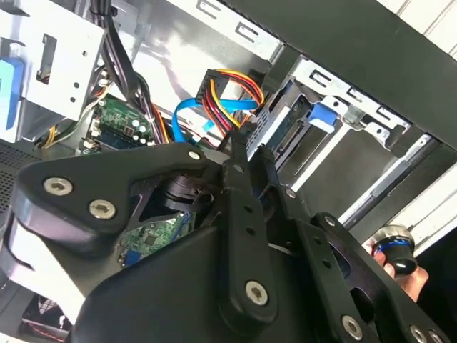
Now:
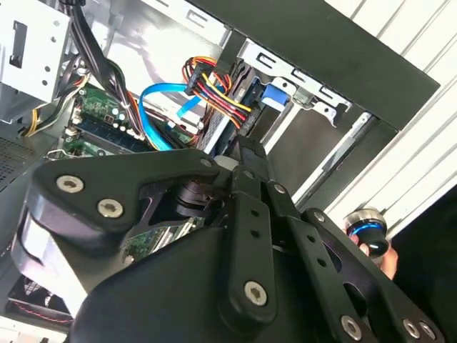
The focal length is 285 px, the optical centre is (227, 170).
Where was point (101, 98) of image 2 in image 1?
[121, 110]
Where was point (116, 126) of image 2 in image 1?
[136, 138]
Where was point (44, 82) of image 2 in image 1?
[72, 99]
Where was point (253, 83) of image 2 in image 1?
[296, 101]
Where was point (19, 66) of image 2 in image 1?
[46, 82]
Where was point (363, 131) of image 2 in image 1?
[421, 155]
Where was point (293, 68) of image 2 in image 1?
[350, 86]
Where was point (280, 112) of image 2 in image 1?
[327, 133]
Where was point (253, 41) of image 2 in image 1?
[307, 57]
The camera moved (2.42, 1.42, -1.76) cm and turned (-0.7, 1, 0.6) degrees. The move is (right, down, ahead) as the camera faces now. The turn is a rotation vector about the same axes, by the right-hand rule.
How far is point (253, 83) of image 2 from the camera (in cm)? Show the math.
Same point in image 1: (296, 101)
Lens distortion: small
With the camera's turn undone = (296, 101) rotated by (0.7, -1, -0.6) degrees = (290, 97)
Parallax in x = 290 - 253 = 37 px
Pixels from centre = 290 - 227 = 63 px
Depth = (focal length * move right - pixels from centre * move ahead) / parallax = (285 * 2.42 - 63 * (-1.76)) / 37 = (689.7 - (-110.88)) / 37 = 800.58 / 37 = 21.6 cm
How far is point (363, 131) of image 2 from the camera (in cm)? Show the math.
Same point in image 1: (421, 155)
Lens distortion: small
With the camera's turn undone = (421, 155) rotated by (0.7, -1, -0.6) degrees = (414, 150)
Parallax in x = 414 - 363 = 51 px
Pixels from centre = 414 - 227 = 187 px
Depth = (focal length * move right - pixels from centre * move ahead) / parallax = (285 * 2.42 - 187 * (-1.76)) / 51 = (689.7 - (-329.12)) / 51 = 1018.82 / 51 = 20.0 cm
